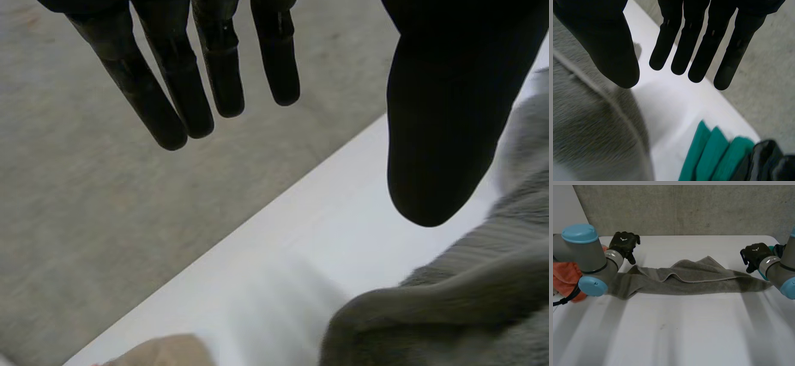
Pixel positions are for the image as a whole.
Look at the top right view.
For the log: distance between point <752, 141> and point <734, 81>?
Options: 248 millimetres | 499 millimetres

248 millimetres

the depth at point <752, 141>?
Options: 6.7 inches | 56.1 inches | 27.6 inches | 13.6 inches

13.6 inches

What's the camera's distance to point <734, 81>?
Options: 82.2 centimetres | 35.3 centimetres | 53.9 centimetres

53.9 centimetres

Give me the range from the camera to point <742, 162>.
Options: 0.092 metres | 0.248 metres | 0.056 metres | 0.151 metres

0.248 metres

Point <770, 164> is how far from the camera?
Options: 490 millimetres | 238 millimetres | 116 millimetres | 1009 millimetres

238 millimetres

